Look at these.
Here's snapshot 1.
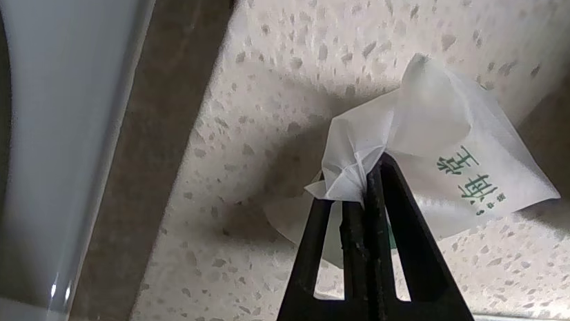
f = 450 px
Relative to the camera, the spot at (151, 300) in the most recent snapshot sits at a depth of 165 millimeters.
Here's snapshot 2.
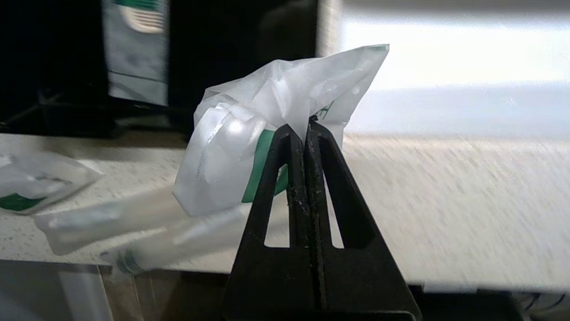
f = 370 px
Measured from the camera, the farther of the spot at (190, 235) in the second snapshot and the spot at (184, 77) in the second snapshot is the spot at (190, 235) in the second snapshot.
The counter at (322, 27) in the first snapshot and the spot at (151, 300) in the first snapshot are 113 millimeters apart.
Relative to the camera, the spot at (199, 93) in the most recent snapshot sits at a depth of 250 millimeters.
